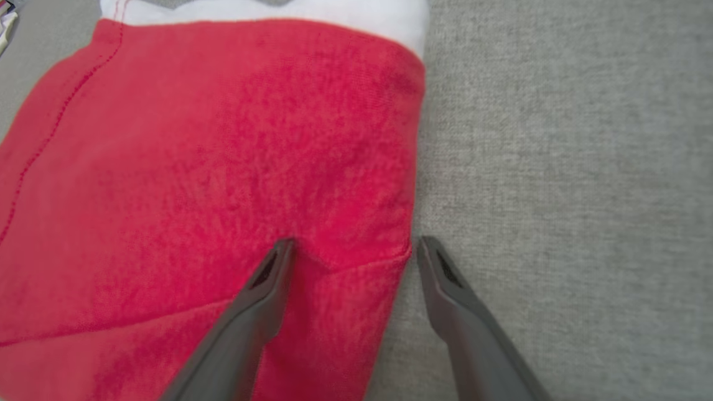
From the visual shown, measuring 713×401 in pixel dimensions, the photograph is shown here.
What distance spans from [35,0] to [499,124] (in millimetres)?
478

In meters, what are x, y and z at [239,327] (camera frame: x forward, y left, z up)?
(0.069, 0.026, -0.028)

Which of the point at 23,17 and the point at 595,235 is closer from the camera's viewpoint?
the point at 595,235

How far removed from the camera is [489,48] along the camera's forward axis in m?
0.102

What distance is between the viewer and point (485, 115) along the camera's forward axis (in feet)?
0.313

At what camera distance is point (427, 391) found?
0.083m

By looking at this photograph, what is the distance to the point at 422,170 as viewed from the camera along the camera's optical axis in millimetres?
97

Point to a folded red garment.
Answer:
[202, 156]

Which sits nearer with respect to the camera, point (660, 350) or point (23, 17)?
point (660, 350)

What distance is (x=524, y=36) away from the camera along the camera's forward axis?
9.9 centimetres

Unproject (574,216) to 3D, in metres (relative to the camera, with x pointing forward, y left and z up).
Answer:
(0.081, -0.057, -0.004)

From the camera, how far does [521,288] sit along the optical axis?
8.1cm

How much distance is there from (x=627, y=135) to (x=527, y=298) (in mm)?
52

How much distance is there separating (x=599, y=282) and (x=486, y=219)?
3.0 cm

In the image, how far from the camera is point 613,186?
0.262ft

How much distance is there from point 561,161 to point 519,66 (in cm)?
3.4

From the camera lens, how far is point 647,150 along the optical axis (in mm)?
80

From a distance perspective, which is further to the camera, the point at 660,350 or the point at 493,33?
the point at 493,33

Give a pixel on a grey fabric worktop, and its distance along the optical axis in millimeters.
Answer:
(575, 156), 85 millimeters
